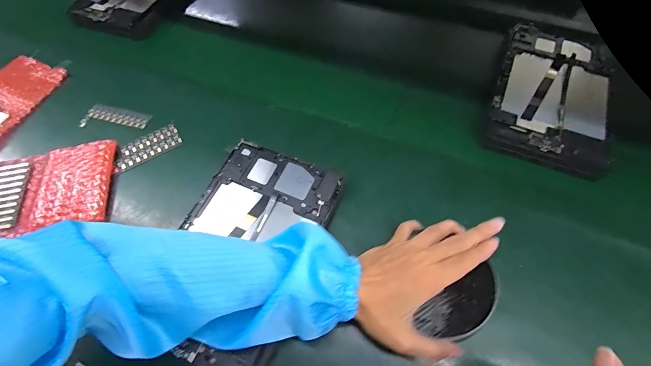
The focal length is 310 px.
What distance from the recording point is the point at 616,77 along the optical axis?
448mm

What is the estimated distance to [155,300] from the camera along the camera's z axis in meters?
0.243

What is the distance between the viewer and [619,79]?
447mm

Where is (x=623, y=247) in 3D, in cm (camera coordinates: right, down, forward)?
(33.5, 7.2, 34.9)

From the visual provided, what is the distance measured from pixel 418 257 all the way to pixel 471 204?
0.137 m

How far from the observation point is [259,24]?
65.1 cm

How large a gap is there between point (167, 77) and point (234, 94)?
5.01 inches

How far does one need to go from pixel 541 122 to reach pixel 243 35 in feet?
1.547

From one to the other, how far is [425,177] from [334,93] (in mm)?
191

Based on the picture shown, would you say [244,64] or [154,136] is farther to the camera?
[244,64]

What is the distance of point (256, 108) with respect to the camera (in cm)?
46.2

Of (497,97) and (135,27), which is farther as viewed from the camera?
(135,27)

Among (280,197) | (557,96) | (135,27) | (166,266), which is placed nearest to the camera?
(166,266)

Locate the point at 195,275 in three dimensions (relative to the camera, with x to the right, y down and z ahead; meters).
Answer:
(-0.104, 0.074, 0.248)

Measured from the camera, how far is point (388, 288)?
0.281m

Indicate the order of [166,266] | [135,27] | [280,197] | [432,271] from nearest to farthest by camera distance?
[166,266], [432,271], [280,197], [135,27]

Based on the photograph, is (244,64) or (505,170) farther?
(244,64)

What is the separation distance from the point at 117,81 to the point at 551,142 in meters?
0.647

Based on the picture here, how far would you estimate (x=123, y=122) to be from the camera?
458 millimetres

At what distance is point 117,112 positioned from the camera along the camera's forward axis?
465mm

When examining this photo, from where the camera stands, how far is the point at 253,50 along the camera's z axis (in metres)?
0.505

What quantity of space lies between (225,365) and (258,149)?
239 millimetres

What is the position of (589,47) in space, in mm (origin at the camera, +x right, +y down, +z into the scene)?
(407, -210, 479)
